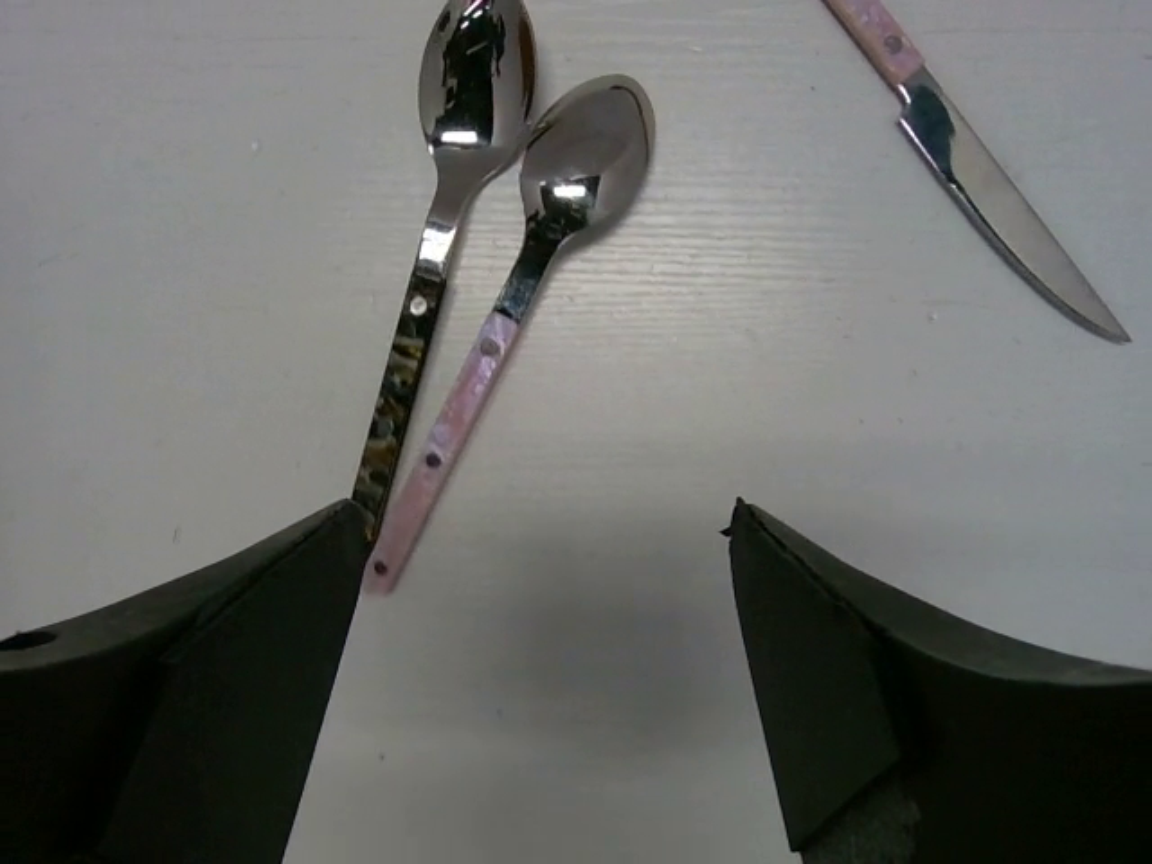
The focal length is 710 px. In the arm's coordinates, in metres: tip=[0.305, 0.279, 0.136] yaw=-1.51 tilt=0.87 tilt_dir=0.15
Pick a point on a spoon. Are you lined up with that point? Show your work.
Spoon: pixel (589, 148)
Going straight down, the gripper lands at: (591, 479)
Error right in the picture ≈ -0.002 m
Error up in the picture ≈ 0.118 m
Picture right, in the arm's axes = (cos(yaw), sin(yaw)) = (cos(-1.51), sin(-1.51)) = (0.061, -0.998)
Picture up, in the arm's axes = (-sin(yaw), cos(yaw)) = (0.998, 0.061)
Move = error right · picture right + error up · picture up = -0.002 · (0.061, -0.998) + 0.118 · (0.998, 0.061) = (0.118, 0.009) m
Target = tip + move = (0.305, 0.279) + (0.118, 0.009) = (0.423, 0.288) m
Length of the move = √(0.118² + 0.009²) = 0.118 m
Lined up (within 0.02 m)? 0.118 ≥ 0.02, so no
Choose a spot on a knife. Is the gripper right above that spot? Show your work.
Knife: pixel (938, 130)
Going straight down, the gripper lands at: (591, 479)
Error right in the picture ≈ 0.120 m
Error up in the picture ≈ 0.125 m
Picture right, in the arm's axes = (cos(yaw), sin(yaw)) = (cos(-1.51), sin(-1.51)) = (0.061, -0.998)
Picture up, in the arm's axes = (-sin(yaw), cos(yaw)) = (0.998, 0.061)
Move = error right · picture right + error up · picture up = 0.120 · (0.061, -0.998) + 0.125 · (0.998, 0.061) = (0.132, -0.112) m
Target = tip + move = (0.305, 0.279) + (0.132, -0.112) = (0.437, 0.167) m
Length of the move = √(0.132² + (-0.112)²) = 0.173 m
Lined up (within 0.02 m)? 0.173 ≥ 0.02, so no
